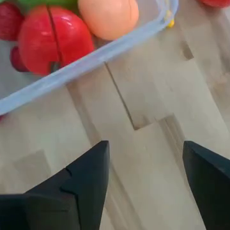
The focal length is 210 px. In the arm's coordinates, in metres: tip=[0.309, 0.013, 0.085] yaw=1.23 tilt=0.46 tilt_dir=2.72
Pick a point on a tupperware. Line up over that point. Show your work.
Tupperware: pixel (57, 77)
Where the gripper would land: (139, 142)
Offset right in the image ≈ -0.058 m
Offset up in the image ≈ 0.045 m
Image right, in the arm's axes = (cos(yaw), sin(yaw)) = (cos(1.23), sin(1.23)) = (0.334, 0.942)
Image up, in the arm's axes = (-sin(yaw), cos(yaw)) = (-0.942, 0.334)
Move = offset right × image right + offset up × image up = -0.058 × (0.334, 0.942) + 0.045 × (-0.942, 0.334) = (-0.062, -0.040) m
Goal = tip + move = (0.309, 0.013) + (-0.062, -0.040) = (0.247, -0.027) m
Distance to move = √((-0.062)² + (-0.040)²) = 0.074 m
Lined up before the move (within 0.02 m)? 0.074 ≥ 0.02, so no
